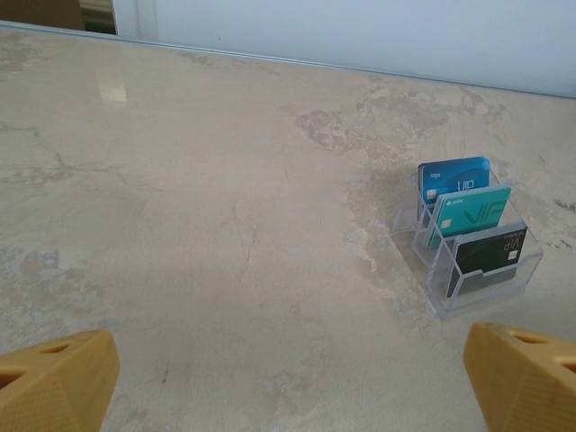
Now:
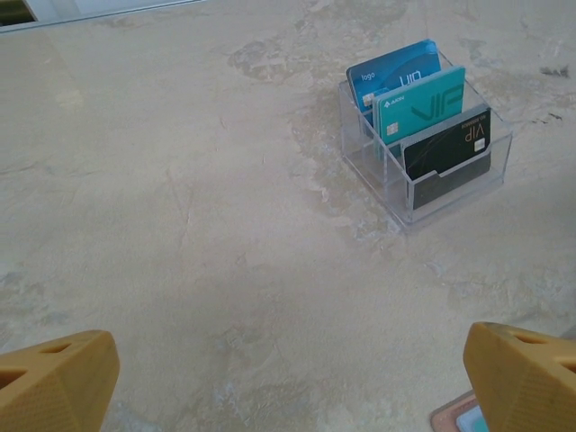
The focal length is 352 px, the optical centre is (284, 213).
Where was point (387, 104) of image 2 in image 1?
[449, 203]
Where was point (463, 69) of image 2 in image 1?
[509, 189]
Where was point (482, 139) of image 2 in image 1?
[516, 251]
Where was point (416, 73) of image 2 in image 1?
[470, 181]
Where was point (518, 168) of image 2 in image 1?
[536, 282]
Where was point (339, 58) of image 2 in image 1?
[391, 145]
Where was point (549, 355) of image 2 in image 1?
on the gripper
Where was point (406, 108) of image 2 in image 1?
[461, 209]
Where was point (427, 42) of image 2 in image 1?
[483, 159]
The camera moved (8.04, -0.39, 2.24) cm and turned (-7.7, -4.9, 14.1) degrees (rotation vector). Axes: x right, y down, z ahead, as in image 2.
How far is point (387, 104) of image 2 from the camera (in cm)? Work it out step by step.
Match in image 1: (449, 203)
Lens distortion: small
Corrected for the turn = (449, 203) rotated by (7.7, 4.9, -14.1) degrees = (477, 107)
Shift in x = 477 - 387 = 90 px
Pixels from centre = 477 - 284 = 193 px
Depth = (focal length × move right - pixels from centre × move ahead) / shift = (352 × 8.04 - 193 × 2.24) / 90 = (2830.08 - 432.32) / 90 = 2397.76 / 90 = 26.6 cm
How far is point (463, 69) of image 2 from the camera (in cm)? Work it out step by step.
Match in image 1: (509, 189)
Lens distortion: small
Corrected for the turn = (509, 189) rotated by (7.7, 4.9, -14.1) degrees = (541, 75)
Shift in x = 541 - 463 = 78 px
Pixels from centre = 541 - 284 = 257 px
Depth = (focal length × move right - pixels from centre × move ahead) / shift = (352 × 8.04 - 257 × 2.24) / 78 = (2830.08 - 575.68) / 78 = 2254.4 / 78 = 28.9 cm
